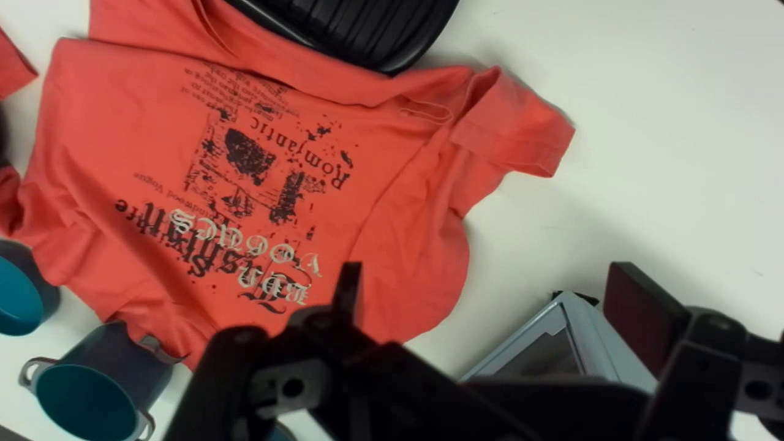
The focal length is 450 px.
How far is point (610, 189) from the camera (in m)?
0.403
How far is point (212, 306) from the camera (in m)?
0.494
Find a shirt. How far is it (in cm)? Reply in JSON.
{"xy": [246, 164], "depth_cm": 42.2}
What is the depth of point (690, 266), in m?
0.426
